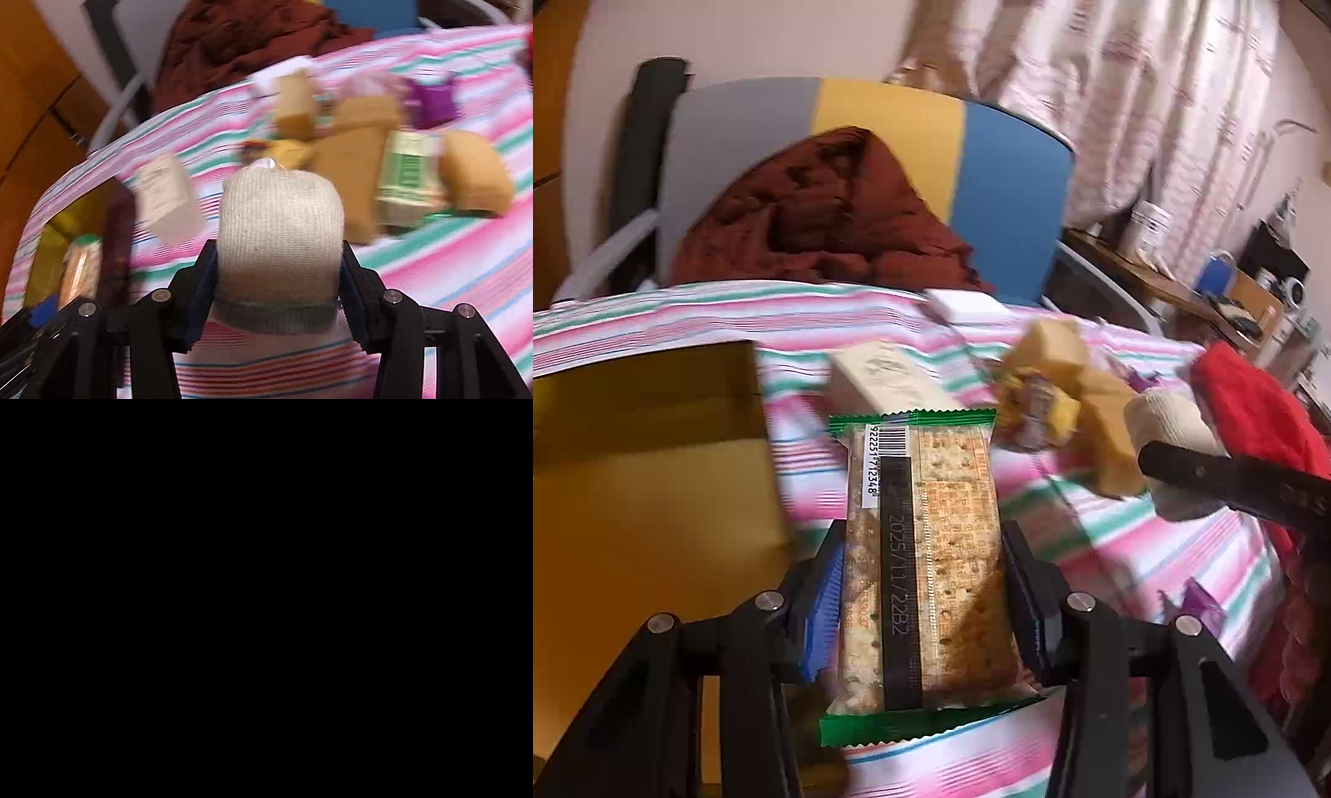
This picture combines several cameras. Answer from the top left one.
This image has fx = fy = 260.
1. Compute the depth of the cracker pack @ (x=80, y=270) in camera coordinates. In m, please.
0.152 metres
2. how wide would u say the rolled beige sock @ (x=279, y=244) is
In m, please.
0.051 metres
